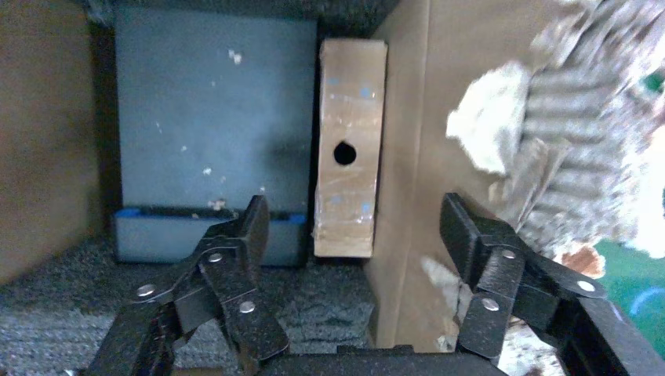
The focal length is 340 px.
I'm wondering how far the spot at (512, 207) is from the spot at (330, 63).
[A] 3.0 inches [B] 1.4 inches [C] 0.6 inches [D] 6.5 inches
[D]
I'm wondering how far the spot at (357, 45) is from the spot at (498, 299).
[A] 8.0 inches [B] 15.6 inches
[A]
I'm wondering how far the spot at (174, 288) is from the spot at (56, 251).
[A] 8.0 inches [B] 2.1 inches [C] 4.1 inches [D] 1.1 inches
[A]
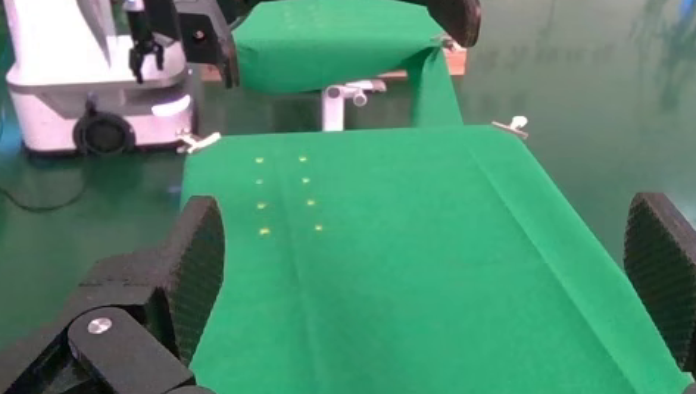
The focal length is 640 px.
I'm wondering how far the spot at (515, 185) is from the spot at (437, 335).
[A] 56.2 inches [B] 13.6 inches [C] 27.7 inches
[B]
I'm wondering how far the spot at (624, 380) is from the spot at (381, 299).
[A] 47.9 inches [B] 29.9 inches [C] 18.7 inches [D] 11.7 inches
[D]
I'm wondering how far the spot at (353, 168) is from the spot at (374, 369).
[A] 4.0 inches [B] 6.4 inches [C] 16.7 inches [D] 10.3 inches
[C]
